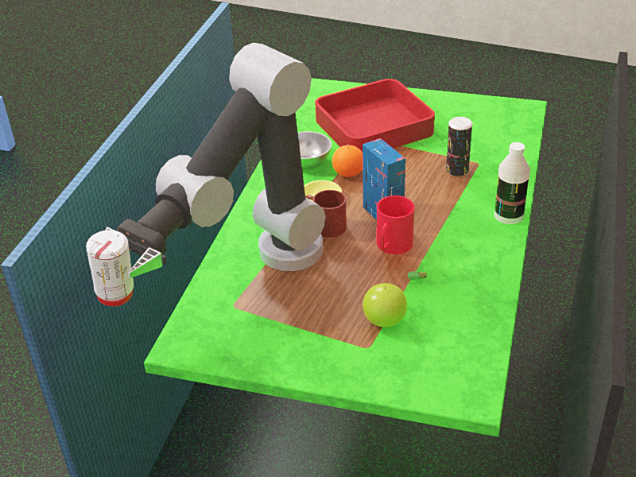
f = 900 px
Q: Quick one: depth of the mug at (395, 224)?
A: The z-distance from the camera to the mug at (395, 224) is 6.0 feet.
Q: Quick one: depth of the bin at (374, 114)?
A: The z-distance from the camera to the bin at (374, 114) is 7.6 feet.
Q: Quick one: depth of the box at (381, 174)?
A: The z-distance from the camera to the box at (381, 174) is 6.2 feet.
